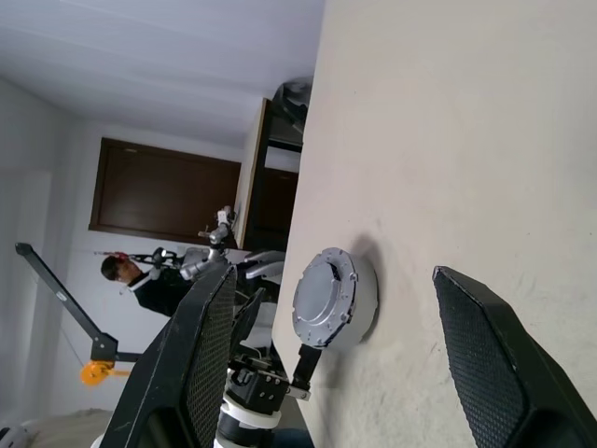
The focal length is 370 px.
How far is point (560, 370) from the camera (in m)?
0.067
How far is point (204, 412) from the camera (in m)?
0.072
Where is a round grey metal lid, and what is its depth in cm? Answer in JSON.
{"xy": [324, 294], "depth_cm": 32.3}
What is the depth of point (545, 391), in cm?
6.3
